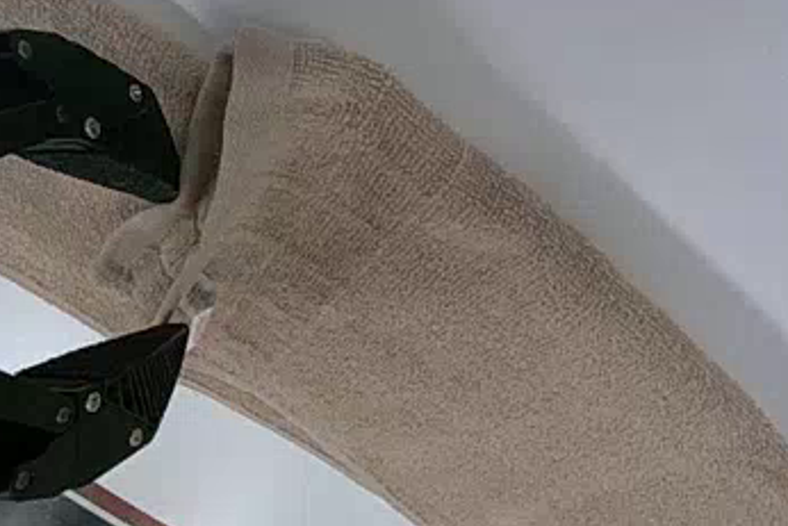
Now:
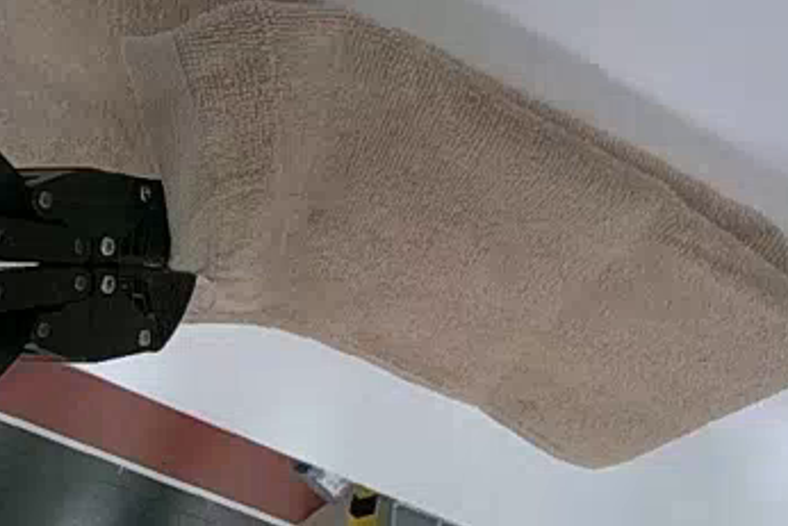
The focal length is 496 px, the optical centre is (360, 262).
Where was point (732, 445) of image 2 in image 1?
out of view
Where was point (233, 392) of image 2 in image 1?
[154, 477]
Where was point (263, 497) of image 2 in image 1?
out of view
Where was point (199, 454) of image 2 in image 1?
hidden
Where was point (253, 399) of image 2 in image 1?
[174, 487]
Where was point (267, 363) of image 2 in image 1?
[191, 456]
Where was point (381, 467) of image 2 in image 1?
out of view
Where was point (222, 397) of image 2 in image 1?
[142, 479]
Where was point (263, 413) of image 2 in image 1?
[182, 502]
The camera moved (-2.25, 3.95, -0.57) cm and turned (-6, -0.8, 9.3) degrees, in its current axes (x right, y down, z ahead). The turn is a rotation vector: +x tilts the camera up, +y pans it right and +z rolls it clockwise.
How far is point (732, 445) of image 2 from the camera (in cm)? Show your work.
In image 1: out of view, so can't triangulate
Depth ≈ 32.3 cm
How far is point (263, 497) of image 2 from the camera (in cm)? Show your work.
In image 1: out of view, so can't triangulate
Depth ≈ 257.9 cm
